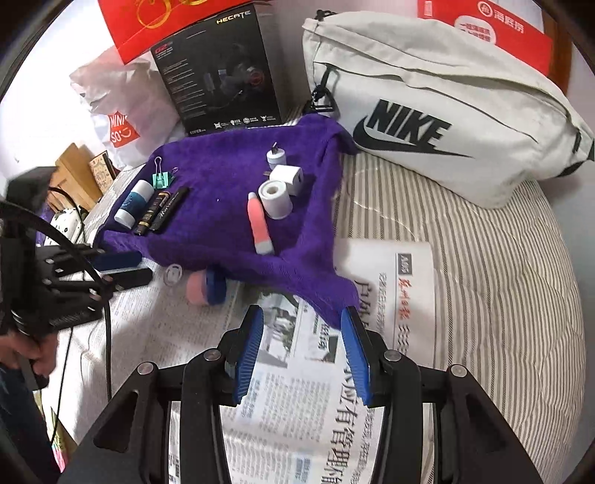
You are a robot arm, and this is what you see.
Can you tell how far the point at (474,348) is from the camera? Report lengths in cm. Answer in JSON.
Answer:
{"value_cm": 14.2}
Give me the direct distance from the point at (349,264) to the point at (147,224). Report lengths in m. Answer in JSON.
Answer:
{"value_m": 0.271}
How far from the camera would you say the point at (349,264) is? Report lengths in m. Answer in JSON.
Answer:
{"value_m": 0.199}
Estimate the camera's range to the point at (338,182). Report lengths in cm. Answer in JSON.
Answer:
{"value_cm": 25.2}
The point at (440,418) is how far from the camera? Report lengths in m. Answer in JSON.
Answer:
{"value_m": 0.052}
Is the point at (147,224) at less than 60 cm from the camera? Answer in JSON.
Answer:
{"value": true}
